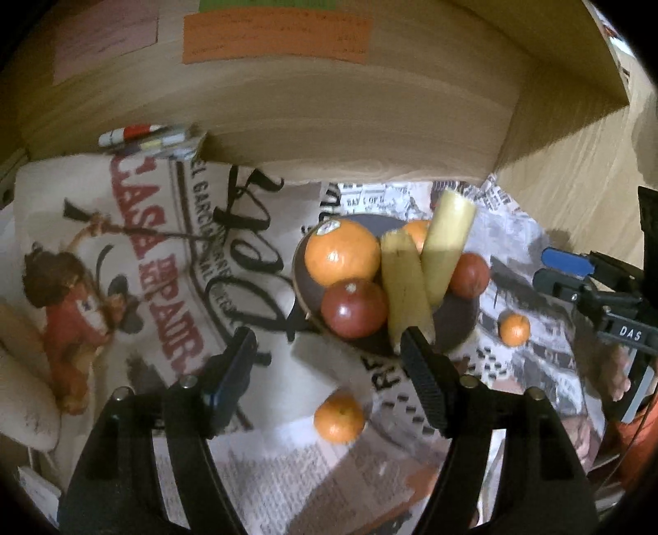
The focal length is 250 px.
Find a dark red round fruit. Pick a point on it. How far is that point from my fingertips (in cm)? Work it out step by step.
Where the fingertips would meet: at (328, 331), depth ≈ 13.1 cm
Dark red round fruit: at (355, 308), depth ≈ 17.3 cm
Ahead = object depth - fingertip depth = 17.3 - 13.1 = 4.2 cm
Right of the fingertips ≈ 1.8 cm
Down from the fingertips ≈ -0.5 cm
Total distance = √(ahead² + right² + down²) = √(4.2² + 1.8² + (-0.5)²) = 4.6 cm
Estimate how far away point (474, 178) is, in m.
0.413
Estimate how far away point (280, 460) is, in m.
0.131
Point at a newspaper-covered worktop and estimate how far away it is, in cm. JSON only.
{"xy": [263, 473], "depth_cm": 12.1}
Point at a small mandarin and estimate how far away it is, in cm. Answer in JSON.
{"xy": [338, 417], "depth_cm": 14.0}
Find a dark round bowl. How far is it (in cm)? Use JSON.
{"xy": [457, 325], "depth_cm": 21.1}
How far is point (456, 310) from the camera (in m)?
0.228
